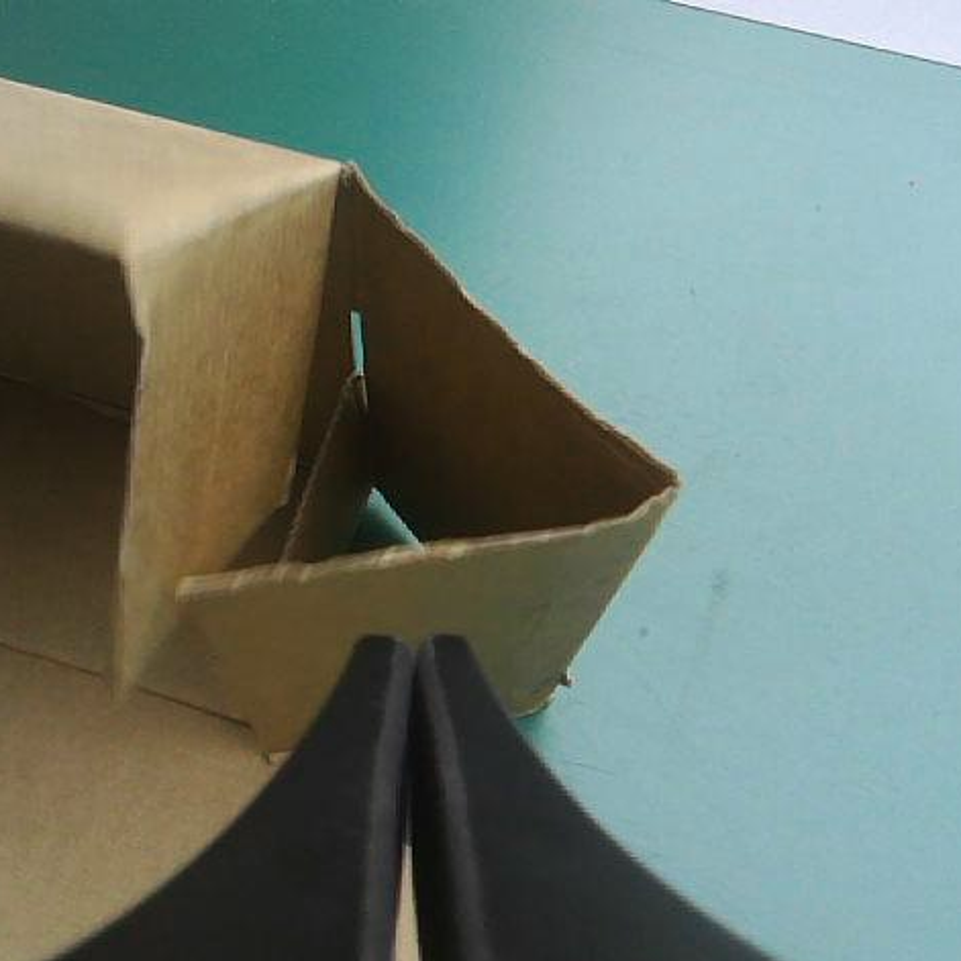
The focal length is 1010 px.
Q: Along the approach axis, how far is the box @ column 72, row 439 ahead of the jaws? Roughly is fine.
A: 27 centimetres
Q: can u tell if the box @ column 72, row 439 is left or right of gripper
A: Left
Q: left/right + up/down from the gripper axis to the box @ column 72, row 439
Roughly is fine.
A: 13 centimetres left, 7 centimetres down
